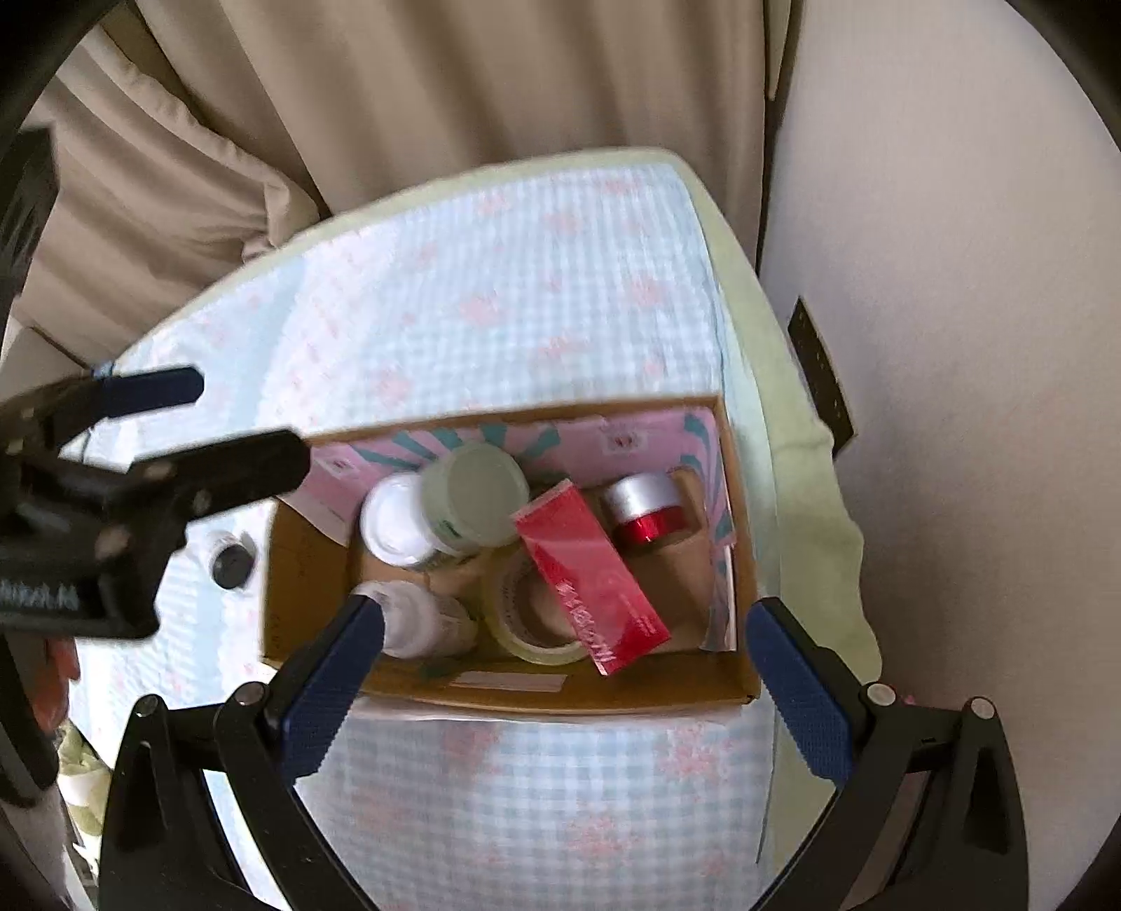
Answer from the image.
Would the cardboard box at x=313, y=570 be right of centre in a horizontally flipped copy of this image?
Yes.
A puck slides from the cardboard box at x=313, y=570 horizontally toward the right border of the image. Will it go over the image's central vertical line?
Yes.
